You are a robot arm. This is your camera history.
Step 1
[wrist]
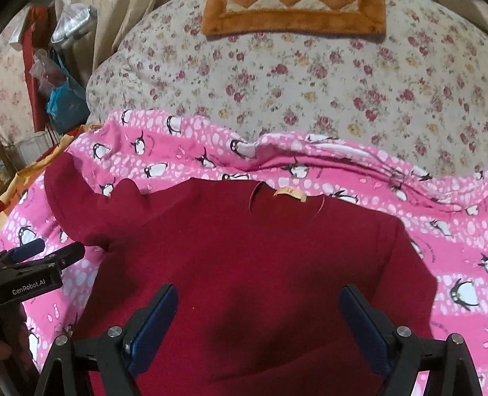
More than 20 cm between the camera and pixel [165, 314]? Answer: Nope
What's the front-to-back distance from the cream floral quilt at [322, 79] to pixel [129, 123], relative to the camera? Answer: It's 14.0 cm deeper.
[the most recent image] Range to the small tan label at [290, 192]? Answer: Approximately 31.4 cm.
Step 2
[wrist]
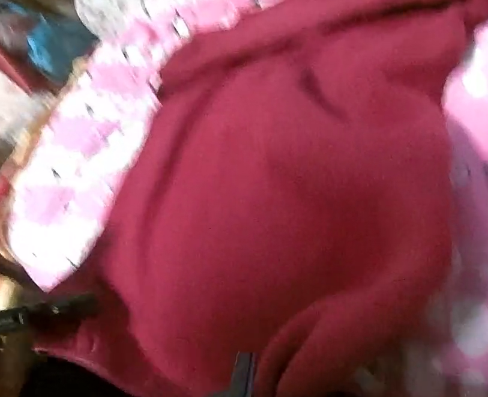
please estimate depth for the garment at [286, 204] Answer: The garment at [286, 204] sits about 18.2 cm away.
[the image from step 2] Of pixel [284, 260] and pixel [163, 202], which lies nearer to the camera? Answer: Pixel [284, 260] sits closer.
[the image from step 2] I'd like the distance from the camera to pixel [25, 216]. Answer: Looks like 58.9 cm.
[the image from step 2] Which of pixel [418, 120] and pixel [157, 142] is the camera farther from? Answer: Pixel [157, 142] lies farther out.
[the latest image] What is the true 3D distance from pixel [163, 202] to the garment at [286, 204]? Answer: It's about 14.2 cm.
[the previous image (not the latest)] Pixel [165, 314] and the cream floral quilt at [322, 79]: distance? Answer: Roughly 43.4 cm in a straight line.
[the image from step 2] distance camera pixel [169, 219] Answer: It's 27.5 cm away.
